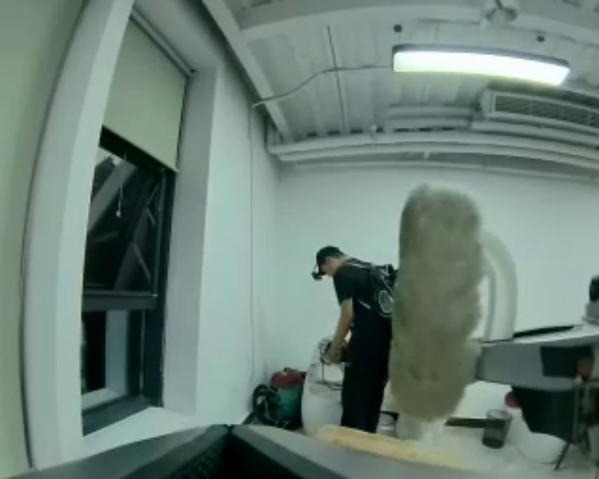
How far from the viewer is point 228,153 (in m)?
1.88

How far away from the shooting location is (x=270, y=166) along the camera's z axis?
283.2cm

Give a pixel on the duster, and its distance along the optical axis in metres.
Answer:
(439,297), 0.196 metres

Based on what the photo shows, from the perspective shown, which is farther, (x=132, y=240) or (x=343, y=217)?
(x=343, y=217)

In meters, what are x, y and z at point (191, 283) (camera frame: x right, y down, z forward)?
(-0.591, 0.236, 1.467)

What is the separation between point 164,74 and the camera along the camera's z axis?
150.1cm

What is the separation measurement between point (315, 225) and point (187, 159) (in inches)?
65.77

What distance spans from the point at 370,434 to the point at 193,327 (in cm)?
103.1

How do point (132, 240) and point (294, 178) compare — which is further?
point (294, 178)

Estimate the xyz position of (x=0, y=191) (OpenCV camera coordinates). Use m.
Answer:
(-0.882, -0.196, 0.581)

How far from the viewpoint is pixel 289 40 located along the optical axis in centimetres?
192.2

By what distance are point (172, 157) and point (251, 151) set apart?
858mm

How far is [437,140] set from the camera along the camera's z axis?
250.7cm

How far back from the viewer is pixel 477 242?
0.664ft

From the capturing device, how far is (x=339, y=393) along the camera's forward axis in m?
2.15

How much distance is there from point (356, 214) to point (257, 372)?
1862 mm

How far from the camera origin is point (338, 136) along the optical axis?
8.948 ft

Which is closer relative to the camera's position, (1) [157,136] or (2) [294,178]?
(1) [157,136]
